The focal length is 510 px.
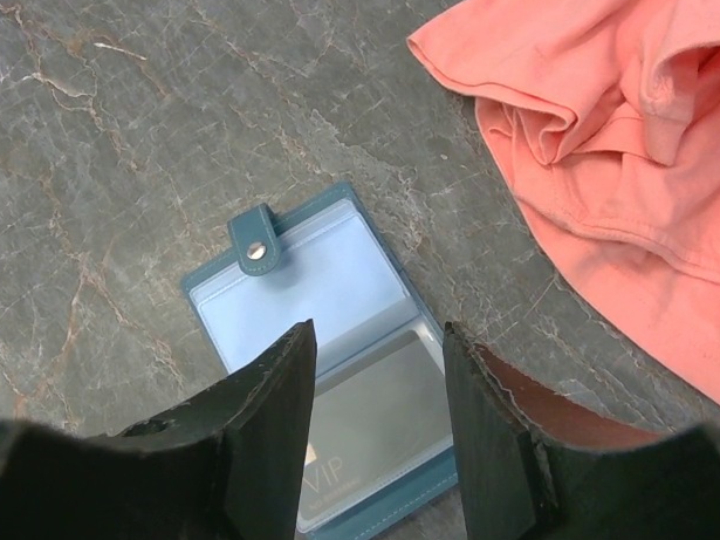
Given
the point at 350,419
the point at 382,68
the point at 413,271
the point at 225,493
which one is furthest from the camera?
the point at 382,68

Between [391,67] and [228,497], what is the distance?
0.872 ft

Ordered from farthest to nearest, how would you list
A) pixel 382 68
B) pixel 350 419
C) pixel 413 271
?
pixel 382 68
pixel 413 271
pixel 350 419

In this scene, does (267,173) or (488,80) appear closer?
(488,80)

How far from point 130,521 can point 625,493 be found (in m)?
0.045

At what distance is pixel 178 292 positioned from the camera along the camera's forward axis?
273 millimetres

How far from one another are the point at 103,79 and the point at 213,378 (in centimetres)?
18.6

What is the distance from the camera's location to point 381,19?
29.2 centimetres

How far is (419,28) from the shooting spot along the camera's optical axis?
0.923 feet

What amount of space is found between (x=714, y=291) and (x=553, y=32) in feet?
0.506

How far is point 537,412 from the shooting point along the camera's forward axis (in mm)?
79

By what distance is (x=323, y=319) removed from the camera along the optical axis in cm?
25.1

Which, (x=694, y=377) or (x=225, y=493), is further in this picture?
(x=694, y=377)

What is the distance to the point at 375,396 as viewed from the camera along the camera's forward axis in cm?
24.1

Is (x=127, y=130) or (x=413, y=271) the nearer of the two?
(x=413, y=271)

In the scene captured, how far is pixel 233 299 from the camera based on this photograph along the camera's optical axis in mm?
258

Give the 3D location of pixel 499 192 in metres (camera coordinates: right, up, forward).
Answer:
(0.075, 0.041, 0.267)

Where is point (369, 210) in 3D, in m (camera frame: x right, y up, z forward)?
(0.005, 0.032, 0.272)

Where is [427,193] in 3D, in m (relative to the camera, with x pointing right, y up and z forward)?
(0.037, 0.041, 0.271)

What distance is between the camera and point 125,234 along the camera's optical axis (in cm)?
28.2

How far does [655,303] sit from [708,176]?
0.066m

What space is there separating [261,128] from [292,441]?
0.218 meters

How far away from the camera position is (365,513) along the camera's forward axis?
0.745ft
